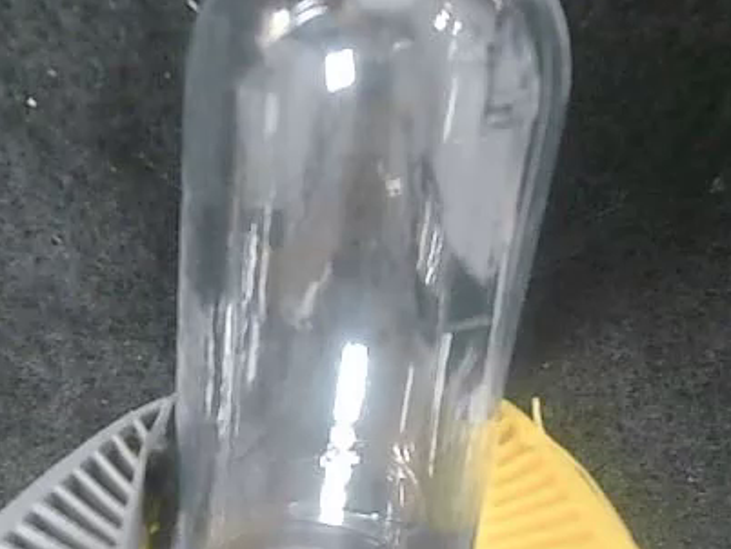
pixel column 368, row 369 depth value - 9.7 cm.
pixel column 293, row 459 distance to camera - 9.9 cm.
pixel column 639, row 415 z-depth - 14.5 cm.
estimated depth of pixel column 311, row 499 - 10.0 cm.
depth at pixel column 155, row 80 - 11.8 cm.
